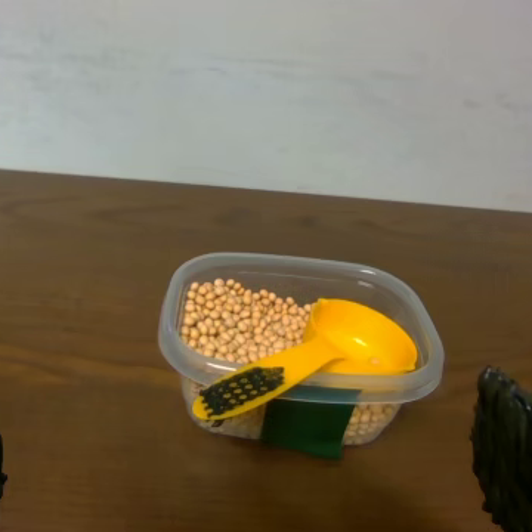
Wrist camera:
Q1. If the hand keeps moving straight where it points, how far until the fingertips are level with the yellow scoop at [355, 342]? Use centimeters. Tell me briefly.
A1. 18.4 centimetres in the pointing direction.

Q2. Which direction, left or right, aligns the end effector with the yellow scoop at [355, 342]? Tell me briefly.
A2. Hmm, right.

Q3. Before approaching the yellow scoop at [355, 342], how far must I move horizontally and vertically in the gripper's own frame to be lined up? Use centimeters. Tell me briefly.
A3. Move 8.3 centimetres to the right and 10.0 centimetres down.

